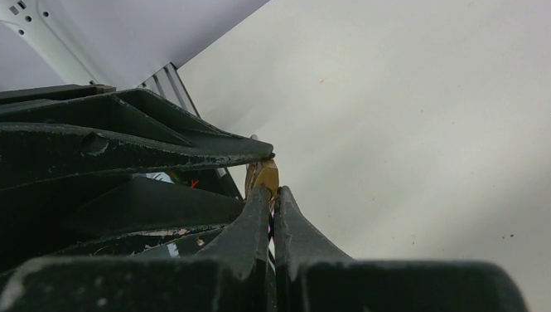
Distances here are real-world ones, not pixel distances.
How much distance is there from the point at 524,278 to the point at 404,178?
0.505 feet

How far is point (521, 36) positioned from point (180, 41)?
61.6 centimetres

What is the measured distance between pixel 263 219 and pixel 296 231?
1.4 centimetres

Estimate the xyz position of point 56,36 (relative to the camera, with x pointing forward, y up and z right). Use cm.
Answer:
(40.0, 13.4, -24.7)

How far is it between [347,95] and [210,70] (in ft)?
1.008

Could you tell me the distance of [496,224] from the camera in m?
0.370

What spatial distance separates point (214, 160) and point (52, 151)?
6.1 cm

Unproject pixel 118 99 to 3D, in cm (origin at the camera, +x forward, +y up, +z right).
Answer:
(16.7, 2.7, -7.4)

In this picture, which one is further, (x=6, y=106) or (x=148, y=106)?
(x=148, y=106)

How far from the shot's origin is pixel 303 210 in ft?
1.548

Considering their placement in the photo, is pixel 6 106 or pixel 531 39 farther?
pixel 531 39

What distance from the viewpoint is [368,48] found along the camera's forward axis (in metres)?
0.566

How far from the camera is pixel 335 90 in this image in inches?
21.71

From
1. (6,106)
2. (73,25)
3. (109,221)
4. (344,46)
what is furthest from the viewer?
(344,46)

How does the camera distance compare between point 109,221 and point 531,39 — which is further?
point 531,39

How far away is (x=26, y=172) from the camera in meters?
0.117

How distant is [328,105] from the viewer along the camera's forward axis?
543 millimetres

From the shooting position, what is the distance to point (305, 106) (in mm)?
561

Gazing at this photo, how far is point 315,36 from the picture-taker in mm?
633

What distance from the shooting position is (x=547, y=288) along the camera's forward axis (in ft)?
1.073

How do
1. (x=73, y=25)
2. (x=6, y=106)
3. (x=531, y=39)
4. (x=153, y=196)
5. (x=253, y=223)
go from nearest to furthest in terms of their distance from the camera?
(x=253, y=223)
(x=6, y=106)
(x=153, y=196)
(x=73, y=25)
(x=531, y=39)

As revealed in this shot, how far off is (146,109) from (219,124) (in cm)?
43.7

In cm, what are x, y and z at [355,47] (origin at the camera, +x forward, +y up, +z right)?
(57.9, 17.6, 13.1)
